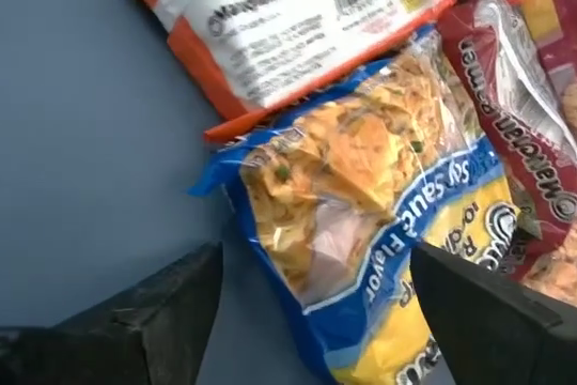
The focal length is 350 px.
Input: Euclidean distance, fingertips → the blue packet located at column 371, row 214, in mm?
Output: That's about 21 millimetres.
